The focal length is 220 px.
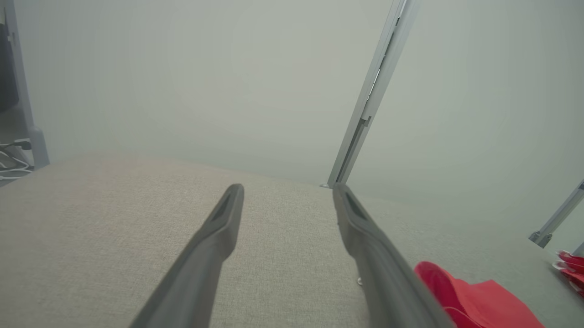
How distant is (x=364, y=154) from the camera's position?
0.76 metres

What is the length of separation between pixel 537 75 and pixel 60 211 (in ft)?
3.83

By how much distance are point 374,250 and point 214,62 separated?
2.171 ft

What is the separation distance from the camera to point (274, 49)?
2.000ft

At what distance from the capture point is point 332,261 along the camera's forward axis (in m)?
0.28

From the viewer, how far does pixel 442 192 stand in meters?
0.82

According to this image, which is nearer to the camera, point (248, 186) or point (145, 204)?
point (145, 204)

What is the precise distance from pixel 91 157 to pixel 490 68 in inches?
40.42

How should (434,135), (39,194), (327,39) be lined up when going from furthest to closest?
(434,135), (327,39), (39,194)

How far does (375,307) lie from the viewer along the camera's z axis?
6.1cm

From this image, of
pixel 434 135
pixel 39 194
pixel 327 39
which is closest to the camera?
pixel 39 194

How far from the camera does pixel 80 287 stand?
0.19 meters

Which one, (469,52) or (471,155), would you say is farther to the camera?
(471,155)

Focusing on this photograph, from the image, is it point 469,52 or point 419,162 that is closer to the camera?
point 469,52

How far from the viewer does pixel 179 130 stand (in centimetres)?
68.7

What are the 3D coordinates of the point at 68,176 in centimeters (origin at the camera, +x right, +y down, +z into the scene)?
(-33.4, 2.6, 32.4)

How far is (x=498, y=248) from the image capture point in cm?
41.7

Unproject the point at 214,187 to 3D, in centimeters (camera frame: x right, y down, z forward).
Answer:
(-12.9, 4.8, 38.0)

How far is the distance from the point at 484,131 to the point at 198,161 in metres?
0.95

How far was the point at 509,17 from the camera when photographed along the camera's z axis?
1.939 feet

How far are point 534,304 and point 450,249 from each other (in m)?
0.12

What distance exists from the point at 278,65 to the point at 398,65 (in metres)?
0.34

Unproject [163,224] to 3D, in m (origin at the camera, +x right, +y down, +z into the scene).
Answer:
(-0.155, 0.081, 0.273)
